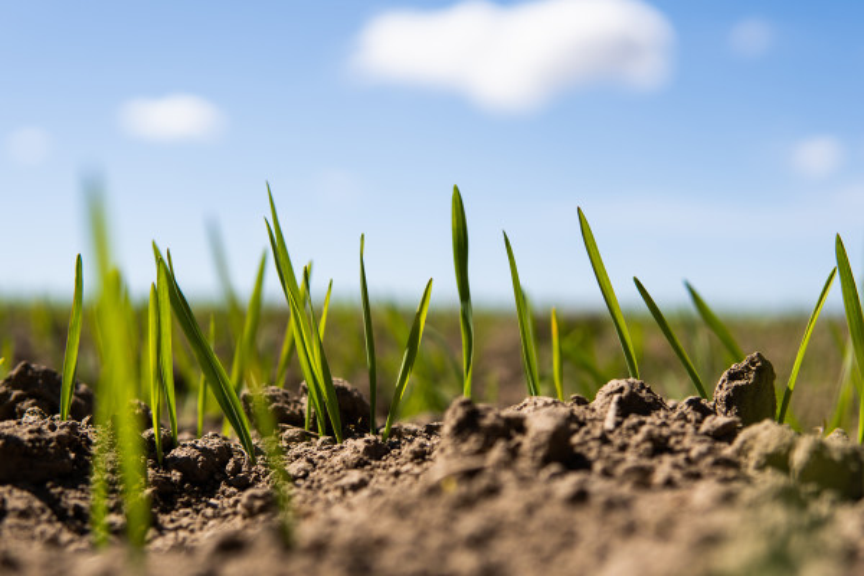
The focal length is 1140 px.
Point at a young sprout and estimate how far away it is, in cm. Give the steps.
Position in the image: (306, 331)
Edge pixels: (268, 185), (340, 441)
Apparent size = sqrt((340 - 268)^2 + (441 - 185)^2) = 266 px
Actual size ≈ 9.0 cm
Distance from the camera = focal length * actual size / apparent size = 1140 * 9.0 / 266 = 38.6 cm
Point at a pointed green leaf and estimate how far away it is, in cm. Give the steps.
Position in the image: (609, 295)
Edge pixels: (578, 209), (637, 378)
Apparent size = sqrt((637 - 578)^2 + (378 - 209)^2) = 179 px
Actual size ≈ 6.0 cm
Distance from the camera = focal length * actual size / apparent size = 1140 * 6.0 / 179 = 38.2 cm
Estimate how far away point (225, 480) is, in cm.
36.7
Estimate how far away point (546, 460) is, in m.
0.30
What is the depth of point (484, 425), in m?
0.31
